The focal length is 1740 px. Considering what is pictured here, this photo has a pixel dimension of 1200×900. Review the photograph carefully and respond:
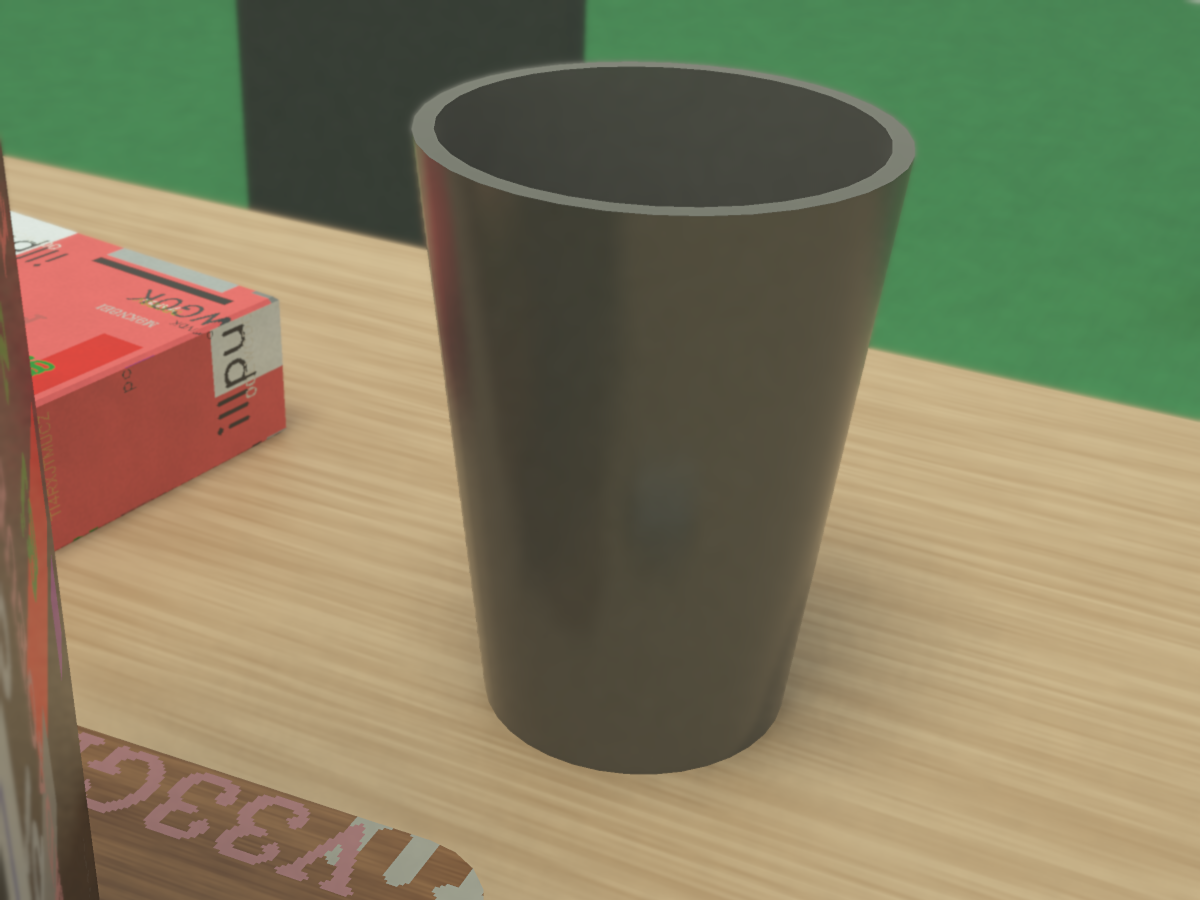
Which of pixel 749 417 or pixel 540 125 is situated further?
pixel 540 125

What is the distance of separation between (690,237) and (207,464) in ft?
0.51

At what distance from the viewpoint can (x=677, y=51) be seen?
3701 millimetres

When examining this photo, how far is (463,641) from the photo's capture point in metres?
0.29

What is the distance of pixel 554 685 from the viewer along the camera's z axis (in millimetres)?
251

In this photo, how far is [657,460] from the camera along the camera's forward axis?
22.5cm

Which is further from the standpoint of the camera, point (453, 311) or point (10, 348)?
point (453, 311)

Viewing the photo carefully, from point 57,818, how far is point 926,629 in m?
0.17

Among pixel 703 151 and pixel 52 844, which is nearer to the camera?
pixel 52 844

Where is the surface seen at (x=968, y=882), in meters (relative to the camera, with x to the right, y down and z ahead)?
(0.050, 0.059, 0.238)

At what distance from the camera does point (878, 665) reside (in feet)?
0.93

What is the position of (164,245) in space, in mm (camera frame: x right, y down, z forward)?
(-109, -51, 436)

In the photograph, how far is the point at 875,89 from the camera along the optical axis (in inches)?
137.63

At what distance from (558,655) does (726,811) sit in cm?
3.3

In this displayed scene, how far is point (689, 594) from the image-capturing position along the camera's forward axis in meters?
0.24

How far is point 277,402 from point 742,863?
14.9 cm

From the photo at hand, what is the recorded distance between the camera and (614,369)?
21.8 cm
